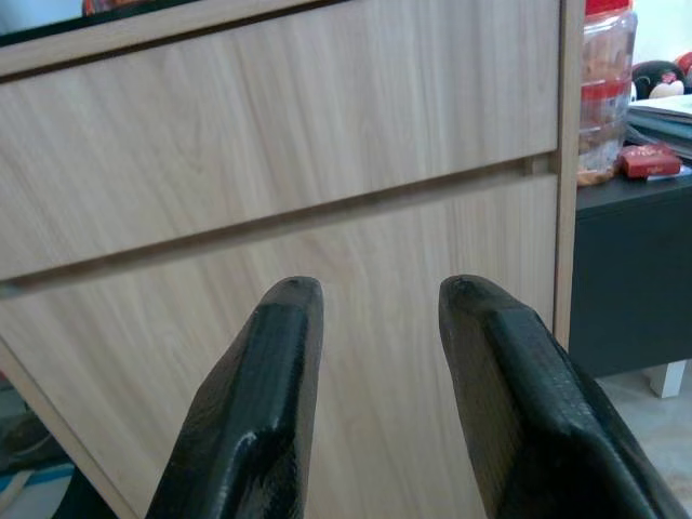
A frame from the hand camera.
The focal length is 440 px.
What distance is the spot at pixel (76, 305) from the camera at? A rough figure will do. about 0.40 meters
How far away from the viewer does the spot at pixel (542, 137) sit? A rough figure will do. about 0.37 meters
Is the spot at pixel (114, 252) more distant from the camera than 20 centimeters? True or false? true
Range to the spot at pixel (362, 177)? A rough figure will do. about 0.37 meters
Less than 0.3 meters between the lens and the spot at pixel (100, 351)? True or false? false
